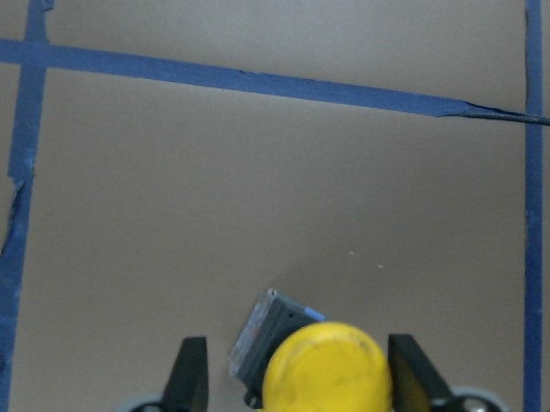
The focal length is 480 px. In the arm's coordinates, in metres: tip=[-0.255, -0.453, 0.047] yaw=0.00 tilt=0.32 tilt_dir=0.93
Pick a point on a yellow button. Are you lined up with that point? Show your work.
Yellow button: at (326, 383)
Spot straight below the gripper: (295, 360)
Offset right in the image ≈ 0.002 m
Offset up in the image ≈ -0.002 m
Image right, in the arm's axes = (cos(yaw), sin(yaw)) = (cos(0.00), sin(0.00)) = (1.000, 0.000)
Image up, in the arm's axes = (-sin(yaw), cos(yaw)) = (0.000, 1.000)
Move = offset right * image right + offset up * image up = 0.002 * (1.000, 0.000) + (-0.002) * (0.000, 1.000) = (0.002, -0.002) m
Goal = tip + move = (-0.255, -0.453) + (0.002, -0.002) = (-0.253, -0.455) m
Distance to move = sqrt(0.002^2 + (-0.002)^2) = 0.003 m
Lined up (within 0.02 m)? 0.003 < 0.02, so yes
